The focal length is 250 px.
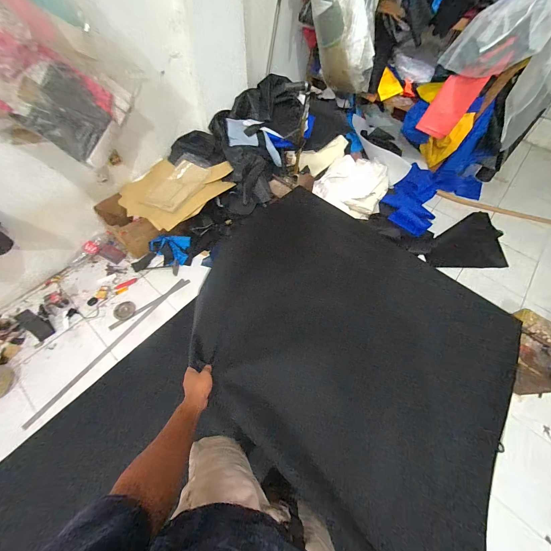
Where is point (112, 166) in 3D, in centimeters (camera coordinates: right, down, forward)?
(-95.9, -64.3, 144.3)

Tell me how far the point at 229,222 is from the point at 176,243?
0.394m

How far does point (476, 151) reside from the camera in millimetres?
1778

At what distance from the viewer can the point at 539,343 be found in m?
1.169

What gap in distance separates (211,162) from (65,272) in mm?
1174

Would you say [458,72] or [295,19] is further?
[295,19]

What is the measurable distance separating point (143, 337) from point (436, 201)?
2318 mm

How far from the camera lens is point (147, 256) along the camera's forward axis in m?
1.653

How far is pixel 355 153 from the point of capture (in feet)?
6.824

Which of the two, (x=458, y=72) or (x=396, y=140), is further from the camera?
(x=396, y=140)

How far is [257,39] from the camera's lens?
5.558ft

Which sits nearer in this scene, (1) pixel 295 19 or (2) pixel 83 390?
(2) pixel 83 390

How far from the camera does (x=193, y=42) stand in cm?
138.7

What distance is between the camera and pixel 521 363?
1.176 meters

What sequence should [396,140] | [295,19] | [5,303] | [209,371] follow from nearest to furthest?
[209,371]
[5,303]
[295,19]
[396,140]

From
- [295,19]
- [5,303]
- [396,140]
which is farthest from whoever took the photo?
[396,140]

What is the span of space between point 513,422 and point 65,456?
221.8 cm

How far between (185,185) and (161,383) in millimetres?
1230

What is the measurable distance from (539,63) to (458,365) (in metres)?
1.642

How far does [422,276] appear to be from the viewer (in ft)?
4.950

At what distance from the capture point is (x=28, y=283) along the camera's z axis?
1479 millimetres

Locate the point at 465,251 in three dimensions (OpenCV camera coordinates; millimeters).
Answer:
(1381, -178, 1786)

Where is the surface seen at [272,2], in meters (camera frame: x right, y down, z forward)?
(-0.019, -1.787, 1.603)
